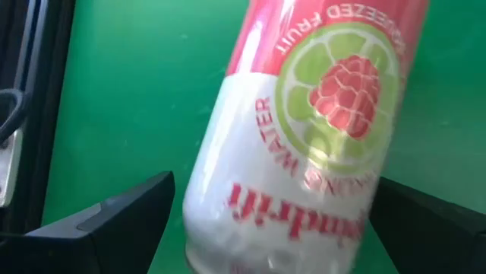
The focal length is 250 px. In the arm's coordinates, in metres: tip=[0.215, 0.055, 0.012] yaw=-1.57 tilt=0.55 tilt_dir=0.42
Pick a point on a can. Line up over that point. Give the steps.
Can: at (282, 186)
Spot straight below the gripper: (267, 182)
Error right in the image ≈ 0.012 m
Error up in the image ≈ -0.001 m
Image right, in the arm's axes = (cos(yaw), sin(yaw)) = (cos(-1.57), sin(-1.57)) = (0.001, -1.000)
Image up, in the arm's axes = (-sin(yaw), cos(yaw)) = (1.000, 0.001)
Move = error right × image right + error up × image up = 0.012 × (0.001, -1.000) + (-0.001) × (1.000, 0.001) = (-0.001, -0.012) m
Target = tip + move = (0.215, 0.055) + (-0.001, -0.012) = (0.214, 0.043) m
Distance to move = √((-0.001)² + (-0.012)²) = 0.012 m
Already lined up (within 0.02 m)? 0.012 < 0.02, so yes
